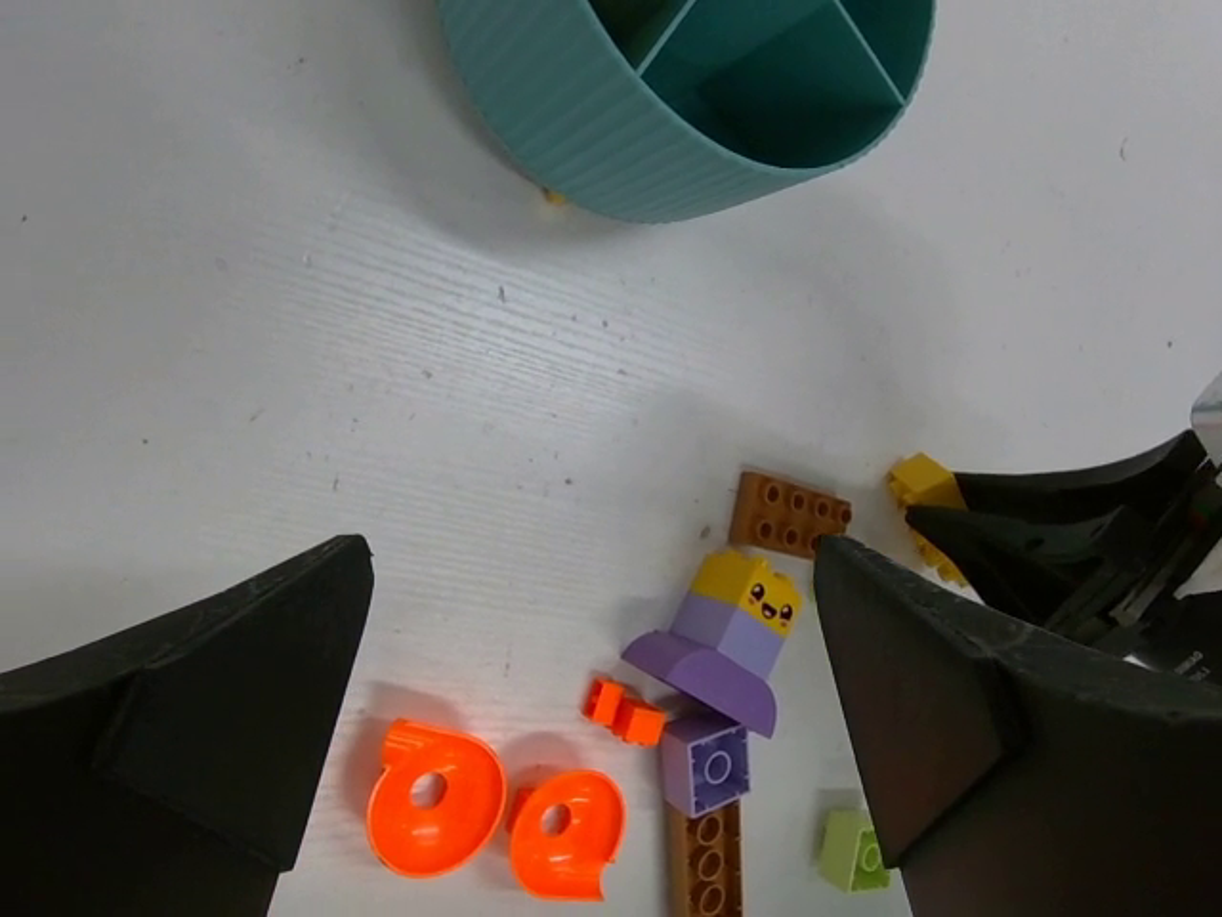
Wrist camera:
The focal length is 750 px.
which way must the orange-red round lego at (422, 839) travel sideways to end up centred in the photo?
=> Right
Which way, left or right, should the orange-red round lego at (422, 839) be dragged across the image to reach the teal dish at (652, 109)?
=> Right
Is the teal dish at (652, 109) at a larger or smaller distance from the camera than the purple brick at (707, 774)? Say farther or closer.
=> Closer
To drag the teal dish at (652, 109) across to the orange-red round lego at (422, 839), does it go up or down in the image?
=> Down
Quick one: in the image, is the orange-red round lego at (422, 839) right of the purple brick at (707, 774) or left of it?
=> Left
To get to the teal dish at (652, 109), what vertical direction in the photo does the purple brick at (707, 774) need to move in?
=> Up
